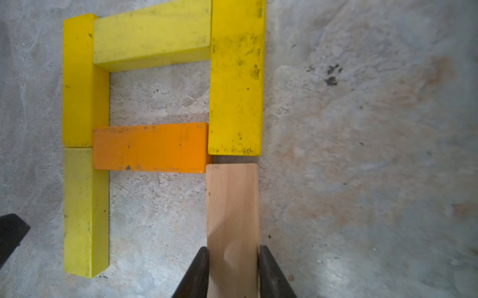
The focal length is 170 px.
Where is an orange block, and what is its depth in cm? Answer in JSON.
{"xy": [149, 146], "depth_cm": 10.8}
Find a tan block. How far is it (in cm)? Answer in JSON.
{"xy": [232, 201], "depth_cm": 9.2}
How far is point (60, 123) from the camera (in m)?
0.152
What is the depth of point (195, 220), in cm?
11.7
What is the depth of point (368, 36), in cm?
9.1
